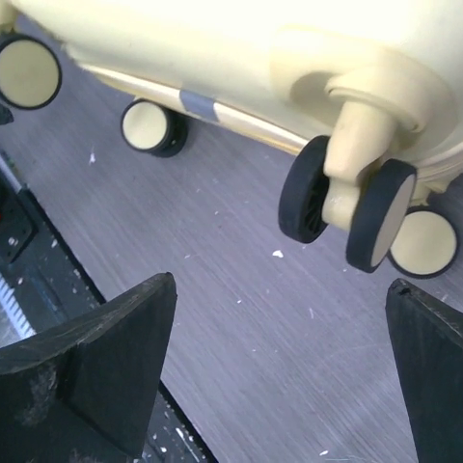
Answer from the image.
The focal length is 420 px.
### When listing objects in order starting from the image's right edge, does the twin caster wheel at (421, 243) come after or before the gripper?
Before.

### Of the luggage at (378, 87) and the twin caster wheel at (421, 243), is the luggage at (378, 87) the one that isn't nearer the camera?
No.

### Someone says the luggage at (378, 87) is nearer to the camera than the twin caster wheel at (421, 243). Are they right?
Yes.

